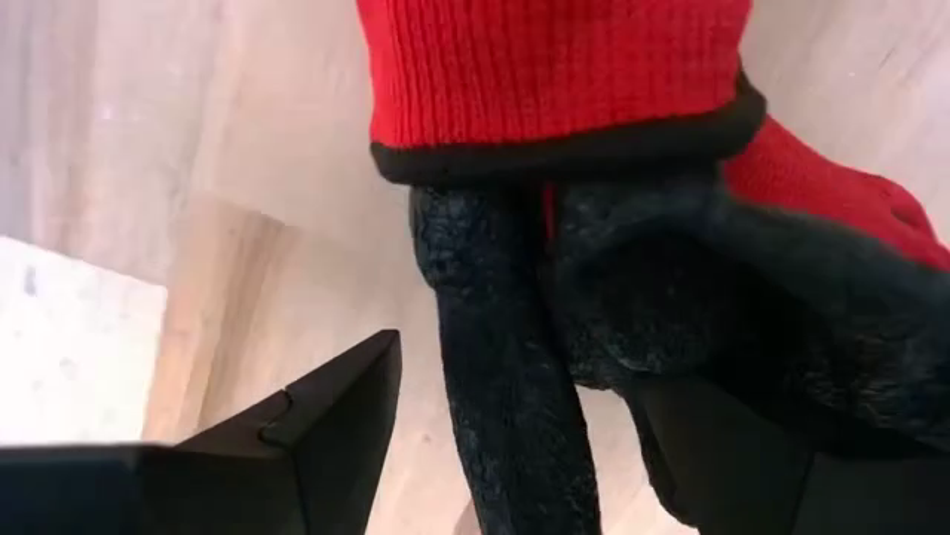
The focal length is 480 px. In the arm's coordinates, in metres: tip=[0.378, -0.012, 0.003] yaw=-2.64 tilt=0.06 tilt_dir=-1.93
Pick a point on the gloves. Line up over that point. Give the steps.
Gloves: at (594, 179)
Where the gripper would land: (523, 355)
Offset right in the image ≈ 0.003 m
Offset up in the image ≈ 0.044 m
Image right, in the arm's axes = (cos(yaw), sin(yaw)) = (cos(-2.64), sin(-2.64)) = (-0.877, -0.481)
Image up, in the arm's axes = (-sin(yaw), cos(yaw)) = (0.481, -0.877)
Move = offset right * image right + offset up * image up = 0.003 * (-0.877, -0.481) + 0.044 * (0.481, -0.877) = (0.019, -0.040) m
Target = tip + move = (0.378, -0.012) + (0.019, -0.040) = (0.397, -0.052) m
Length of the move = sqrt(0.019^2 + (-0.040)^2) = 0.044 m
Lined up before moving (within 0.02 m)? 0.044 >= 0.02, so no
